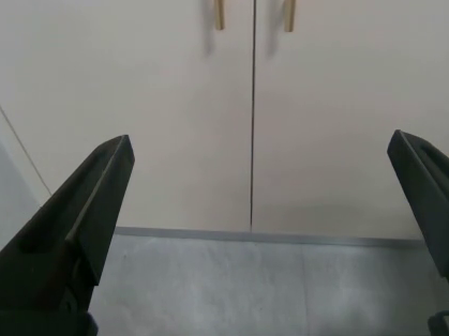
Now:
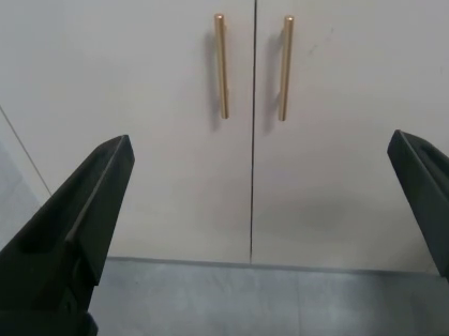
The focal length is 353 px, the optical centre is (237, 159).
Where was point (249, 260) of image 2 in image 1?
[248, 229]
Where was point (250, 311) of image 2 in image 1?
[250, 288]
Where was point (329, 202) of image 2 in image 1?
[341, 153]
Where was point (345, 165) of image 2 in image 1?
[361, 102]
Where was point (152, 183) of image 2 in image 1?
[138, 129]
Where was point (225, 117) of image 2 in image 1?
[220, 32]
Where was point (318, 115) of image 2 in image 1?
[331, 32]
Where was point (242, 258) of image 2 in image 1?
[241, 228]
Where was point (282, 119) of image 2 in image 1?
[288, 35]
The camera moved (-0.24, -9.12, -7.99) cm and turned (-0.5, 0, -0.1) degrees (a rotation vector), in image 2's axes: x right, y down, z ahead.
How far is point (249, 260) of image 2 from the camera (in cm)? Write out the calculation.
Same point in image 1: (248, 229)
Lens distortion: small
Corrected for the turn = (248, 229) rotated by (0.5, 0, 0.1) degrees = (248, 226)
Disparity in y = 226 - 260 = -34 px
Pixels from centre = 226 - 159 = 67 px
Depth = (focal length * move down - pixels from centre * move ahead) / disparity = (353 * (-9.12) - 67 * (-7.99)) / (-34) = (-3219.36 - (-535.33)) / (-34) = -2684.03 / (-34) = 78.9 cm
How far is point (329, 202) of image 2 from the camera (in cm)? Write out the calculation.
Same point in image 1: (341, 153)
Lens distortion: small
Corrected for the turn = (341, 153) rotated by (0.5, 0, 0.1) degrees = (341, 150)
Disparity in y = 150 - 202 = -52 px
Pixels from centre = 150 - 159 = -9 px
Depth = (focal length * move down - pixels from centre * move ahead) / disparity = (353 * (-9.12) - (-9) * (-7.99)) / (-52) = (-3219.36 - 71.91) / (-52) = -3291.27 / (-52) = 63.3 cm
